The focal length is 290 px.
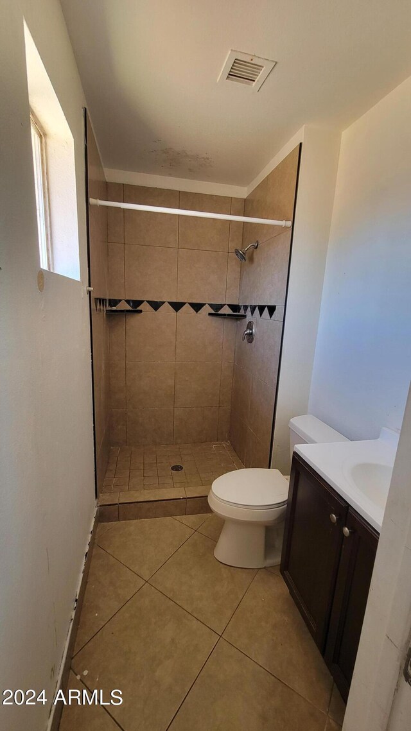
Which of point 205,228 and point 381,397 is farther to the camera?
point 205,228

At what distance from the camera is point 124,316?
246cm

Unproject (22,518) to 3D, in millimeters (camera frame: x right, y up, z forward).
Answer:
(-444, -371, 706)

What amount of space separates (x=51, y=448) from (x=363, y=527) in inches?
39.5

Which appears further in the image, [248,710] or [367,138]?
[367,138]

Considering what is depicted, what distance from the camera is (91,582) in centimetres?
146

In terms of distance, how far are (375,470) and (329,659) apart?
2.22 ft

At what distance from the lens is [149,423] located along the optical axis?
269 cm

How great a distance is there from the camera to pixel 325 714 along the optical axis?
3.34 feet

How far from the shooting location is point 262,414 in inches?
82.0

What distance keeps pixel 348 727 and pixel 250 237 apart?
2.55 metres

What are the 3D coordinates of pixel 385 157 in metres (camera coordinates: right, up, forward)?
(0.82, 0.94, 1.32)

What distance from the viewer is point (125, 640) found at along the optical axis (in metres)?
1.22

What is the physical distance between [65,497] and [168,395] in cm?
159

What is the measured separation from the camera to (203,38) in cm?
111

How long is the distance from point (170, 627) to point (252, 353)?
1.69 metres

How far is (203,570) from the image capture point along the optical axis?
1.56m

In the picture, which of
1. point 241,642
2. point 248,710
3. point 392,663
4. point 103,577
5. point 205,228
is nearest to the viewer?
point 392,663

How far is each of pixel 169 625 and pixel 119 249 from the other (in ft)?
7.85

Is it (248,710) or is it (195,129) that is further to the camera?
(195,129)

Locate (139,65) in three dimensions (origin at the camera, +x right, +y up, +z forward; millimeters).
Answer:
(-287, 1296, 1257)

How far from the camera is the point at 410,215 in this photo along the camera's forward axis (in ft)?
3.97

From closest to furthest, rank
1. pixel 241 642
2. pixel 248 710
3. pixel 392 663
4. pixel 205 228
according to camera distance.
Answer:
pixel 392 663
pixel 248 710
pixel 241 642
pixel 205 228
